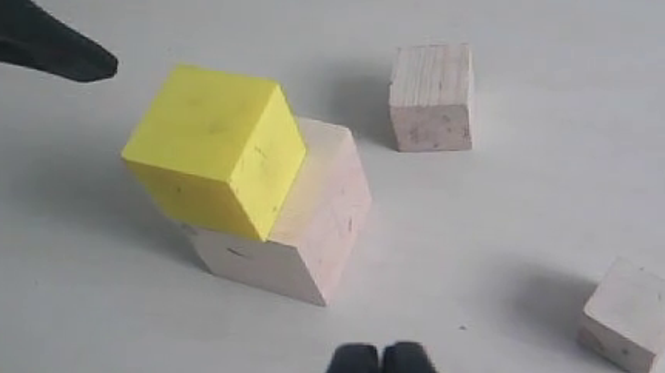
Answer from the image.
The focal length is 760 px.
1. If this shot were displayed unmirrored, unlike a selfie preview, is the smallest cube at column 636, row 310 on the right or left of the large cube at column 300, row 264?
right
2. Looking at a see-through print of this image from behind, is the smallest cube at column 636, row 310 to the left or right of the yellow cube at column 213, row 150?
left
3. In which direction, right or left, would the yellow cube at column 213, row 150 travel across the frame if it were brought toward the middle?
right
